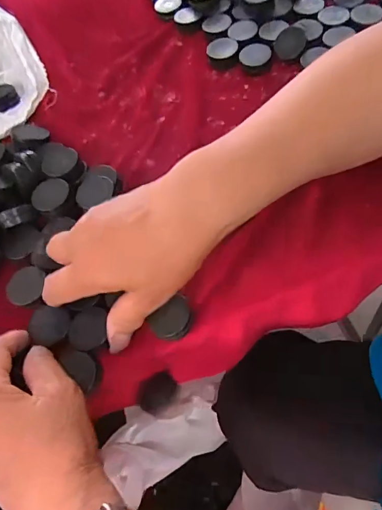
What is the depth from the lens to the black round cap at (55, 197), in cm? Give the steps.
Edges: (30, 197), (74, 197)
Physical span across the line of sight ≈ 3.7 cm
Span in pixels = 74 − 30 = 44 px
Focal length ≈ 390 px
Depth = focal length × physical span ÷ span in pixels = 390 × 3.7 ÷ 44 = 32.8 cm
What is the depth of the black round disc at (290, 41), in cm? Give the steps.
Edges: (290, 25), (290, 60)
Physical span across the line of sight ≈ 3.5 cm
Span in pixels = 60 − 25 = 35 px
Depth = focal length × physical span ÷ span in pixels = 390 × 3.5 ÷ 35 = 39.0 cm
